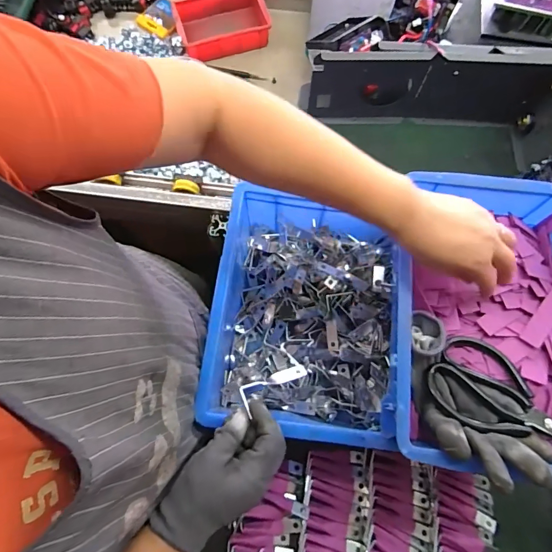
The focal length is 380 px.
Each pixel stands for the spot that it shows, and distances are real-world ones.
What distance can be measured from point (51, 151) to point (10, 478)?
6.88 inches

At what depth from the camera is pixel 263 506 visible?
516 mm

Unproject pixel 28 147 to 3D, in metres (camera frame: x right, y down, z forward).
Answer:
(-0.131, -0.068, 0.197)

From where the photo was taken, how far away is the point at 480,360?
406 mm

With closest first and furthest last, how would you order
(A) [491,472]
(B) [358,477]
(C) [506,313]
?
(A) [491,472] < (C) [506,313] < (B) [358,477]

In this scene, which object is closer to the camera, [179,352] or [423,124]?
[179,352]

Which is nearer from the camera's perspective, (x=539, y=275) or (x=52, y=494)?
(x=52, y=494)

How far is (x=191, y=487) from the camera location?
1.168 ft

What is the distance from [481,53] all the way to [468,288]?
0.376 m

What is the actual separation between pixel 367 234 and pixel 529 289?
219 mm

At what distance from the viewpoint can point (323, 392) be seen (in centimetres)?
55.3

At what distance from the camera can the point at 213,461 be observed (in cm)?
36.6

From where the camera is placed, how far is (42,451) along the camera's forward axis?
0.220 metres

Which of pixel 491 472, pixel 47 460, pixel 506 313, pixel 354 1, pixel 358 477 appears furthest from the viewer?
pixel 354 1

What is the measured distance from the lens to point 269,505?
51.4cm

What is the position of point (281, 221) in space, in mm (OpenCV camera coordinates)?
(7, -80, 544)

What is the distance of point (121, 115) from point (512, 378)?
16.64 inches

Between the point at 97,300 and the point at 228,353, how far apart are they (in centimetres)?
33.2

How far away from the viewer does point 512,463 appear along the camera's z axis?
1.118 feet

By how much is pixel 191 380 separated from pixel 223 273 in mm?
132

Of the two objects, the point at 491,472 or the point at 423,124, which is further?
the point at 423,124

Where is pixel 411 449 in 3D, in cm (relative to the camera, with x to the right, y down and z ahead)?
(12.1, 15.3, 35.3)

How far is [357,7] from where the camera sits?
0.775 m
